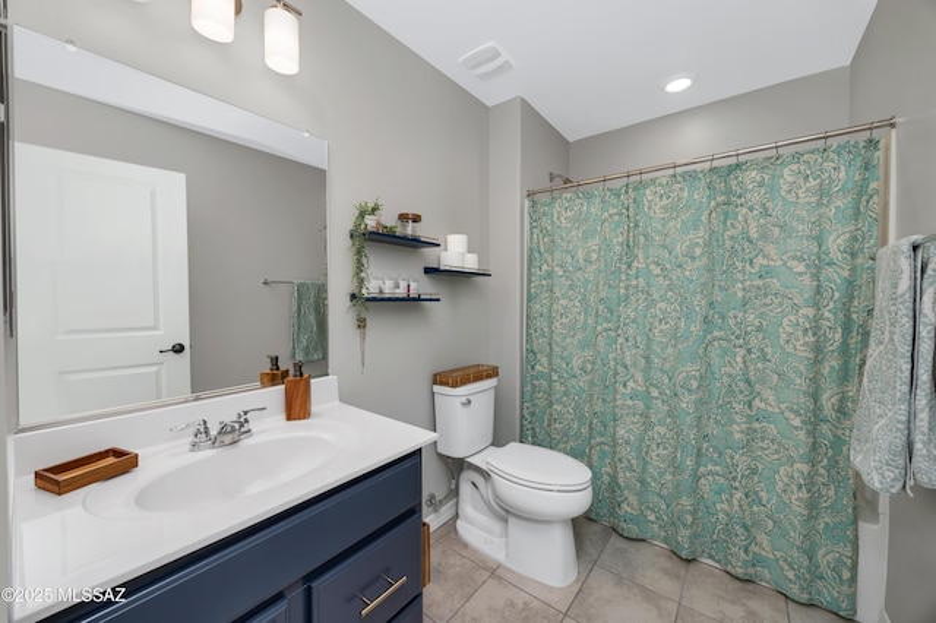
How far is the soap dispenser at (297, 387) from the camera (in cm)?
130.5
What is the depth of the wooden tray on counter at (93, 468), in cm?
87.3
